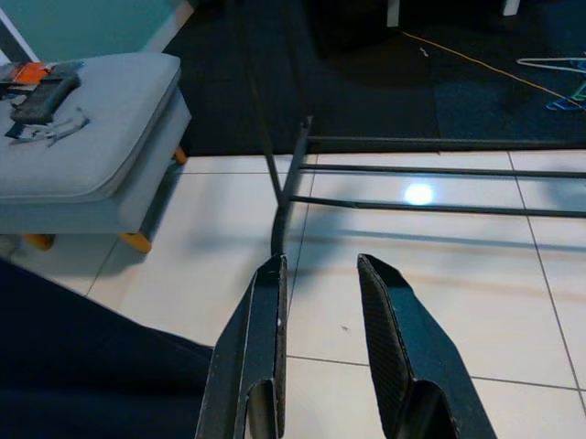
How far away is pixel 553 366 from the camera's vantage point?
2.190 feet

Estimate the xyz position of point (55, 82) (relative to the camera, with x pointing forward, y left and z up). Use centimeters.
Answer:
(86.7, 55.0, 30.4)

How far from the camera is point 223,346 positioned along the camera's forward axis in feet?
0.244

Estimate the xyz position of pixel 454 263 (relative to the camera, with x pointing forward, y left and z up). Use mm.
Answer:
(823, -366, -114)

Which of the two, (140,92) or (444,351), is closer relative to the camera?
(444,351)

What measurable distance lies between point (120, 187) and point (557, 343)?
91.3 cm

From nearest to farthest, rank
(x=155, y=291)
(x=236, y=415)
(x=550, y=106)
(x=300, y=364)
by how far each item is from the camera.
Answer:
(x=236, y=415) < (x=300, y=364) < (x=155, y=291) < (x=550, y=106)

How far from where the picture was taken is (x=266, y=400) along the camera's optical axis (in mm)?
65

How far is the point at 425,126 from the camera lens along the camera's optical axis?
113.9cm

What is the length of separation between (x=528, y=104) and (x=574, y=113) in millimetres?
119

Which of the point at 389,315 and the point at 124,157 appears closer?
the point at 389,315

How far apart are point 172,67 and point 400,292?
1.005m

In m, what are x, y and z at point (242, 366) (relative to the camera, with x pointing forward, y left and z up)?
(0.069, 0.009, -0.029)

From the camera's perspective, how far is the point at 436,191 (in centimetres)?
96.3

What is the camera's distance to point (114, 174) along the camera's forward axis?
0.729 m

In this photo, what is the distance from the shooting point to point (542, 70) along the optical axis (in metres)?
1.214

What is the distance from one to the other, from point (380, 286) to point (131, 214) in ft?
2.706

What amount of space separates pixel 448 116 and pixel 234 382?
1245mm

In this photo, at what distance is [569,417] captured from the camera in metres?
0.616

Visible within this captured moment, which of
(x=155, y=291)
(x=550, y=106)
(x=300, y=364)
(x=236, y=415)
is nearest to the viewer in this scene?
(x=236, y=415)

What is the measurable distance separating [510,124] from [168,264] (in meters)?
1.035

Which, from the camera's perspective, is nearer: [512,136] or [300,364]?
[300,364]

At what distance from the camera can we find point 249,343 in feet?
0.238
